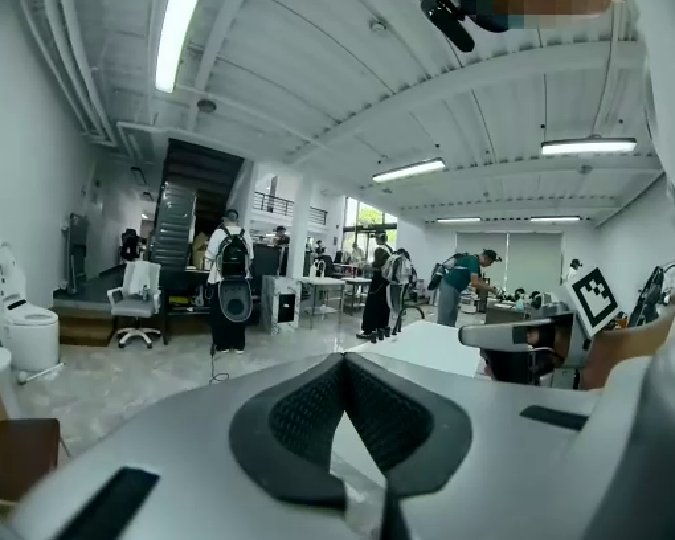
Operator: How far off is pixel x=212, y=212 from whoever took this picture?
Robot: 348 cm
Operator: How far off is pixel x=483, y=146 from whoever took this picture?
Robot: 219 cm
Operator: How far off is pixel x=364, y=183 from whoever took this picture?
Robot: 421 cm
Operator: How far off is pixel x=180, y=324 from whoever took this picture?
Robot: 219 cm
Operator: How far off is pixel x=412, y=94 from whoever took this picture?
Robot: 152 cm
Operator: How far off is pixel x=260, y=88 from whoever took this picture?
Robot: 164 cm
